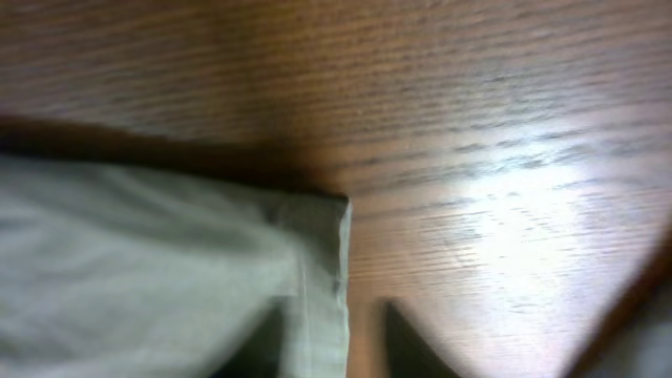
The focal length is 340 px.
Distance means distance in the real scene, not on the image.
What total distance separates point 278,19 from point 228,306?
0.355 ft

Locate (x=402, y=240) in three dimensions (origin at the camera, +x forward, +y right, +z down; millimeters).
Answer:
(120, 24, 19)

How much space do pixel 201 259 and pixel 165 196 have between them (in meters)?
0.03

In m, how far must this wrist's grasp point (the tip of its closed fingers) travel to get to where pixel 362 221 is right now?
0.03

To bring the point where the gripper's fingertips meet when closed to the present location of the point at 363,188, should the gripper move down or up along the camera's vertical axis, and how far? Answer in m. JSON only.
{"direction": "up", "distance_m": 0.035}

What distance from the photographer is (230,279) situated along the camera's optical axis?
0.423 ft

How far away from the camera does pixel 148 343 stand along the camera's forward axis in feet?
0.51

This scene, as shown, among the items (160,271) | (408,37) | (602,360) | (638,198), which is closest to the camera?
(408,37)

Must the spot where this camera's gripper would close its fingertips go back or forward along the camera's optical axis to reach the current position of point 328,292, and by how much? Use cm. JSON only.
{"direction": "forward", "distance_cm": 3.6}

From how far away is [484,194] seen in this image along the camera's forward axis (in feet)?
0.35

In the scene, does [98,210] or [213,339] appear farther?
[213,339]

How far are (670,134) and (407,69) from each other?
7.7 cm

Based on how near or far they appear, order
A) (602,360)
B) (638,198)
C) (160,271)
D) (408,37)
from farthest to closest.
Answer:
(602,360) > (160,271) > (638,198) > (408,37)

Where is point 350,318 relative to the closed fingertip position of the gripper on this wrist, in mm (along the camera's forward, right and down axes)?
(48, 7, 20)

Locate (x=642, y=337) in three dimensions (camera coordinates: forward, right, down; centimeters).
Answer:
(13.4, 12.3, 6.0)

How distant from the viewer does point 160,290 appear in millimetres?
134

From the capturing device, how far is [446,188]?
0.11 metres

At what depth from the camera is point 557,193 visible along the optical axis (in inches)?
4.21

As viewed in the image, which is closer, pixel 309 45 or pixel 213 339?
pixel 309 45

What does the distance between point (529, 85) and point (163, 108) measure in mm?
102

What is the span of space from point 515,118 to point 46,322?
0.20 metres

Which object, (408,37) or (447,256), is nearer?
(408,37)

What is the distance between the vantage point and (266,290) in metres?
0.13

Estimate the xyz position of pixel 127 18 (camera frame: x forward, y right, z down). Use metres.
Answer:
(0.086, -0.052, -0.043)

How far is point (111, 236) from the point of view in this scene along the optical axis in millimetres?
119

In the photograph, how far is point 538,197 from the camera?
0.11 m

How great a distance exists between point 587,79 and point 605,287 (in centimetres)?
8.4
